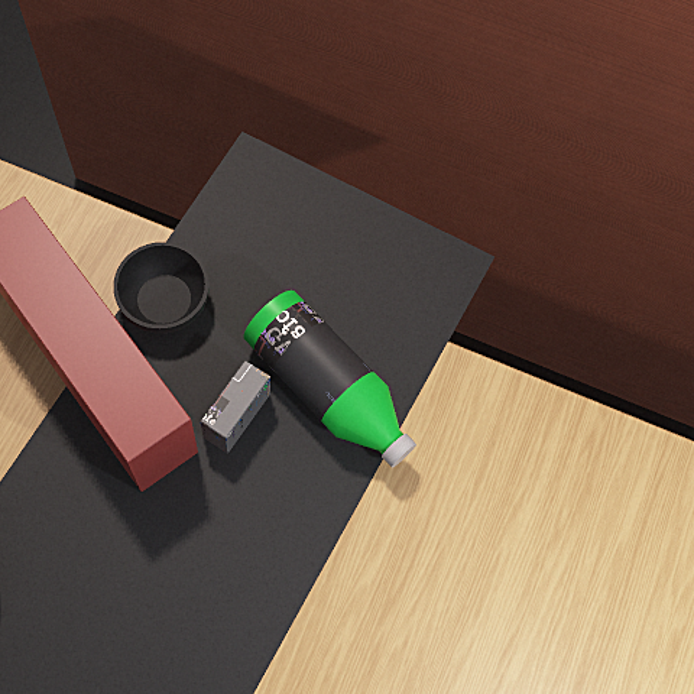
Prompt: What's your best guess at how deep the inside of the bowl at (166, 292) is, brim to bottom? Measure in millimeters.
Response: 33 millimetres

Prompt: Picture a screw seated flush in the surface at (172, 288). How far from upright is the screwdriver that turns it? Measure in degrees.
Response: 0°

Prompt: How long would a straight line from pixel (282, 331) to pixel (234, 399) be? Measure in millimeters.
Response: 74 millimetres

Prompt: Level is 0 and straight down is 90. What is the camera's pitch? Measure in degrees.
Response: 68°

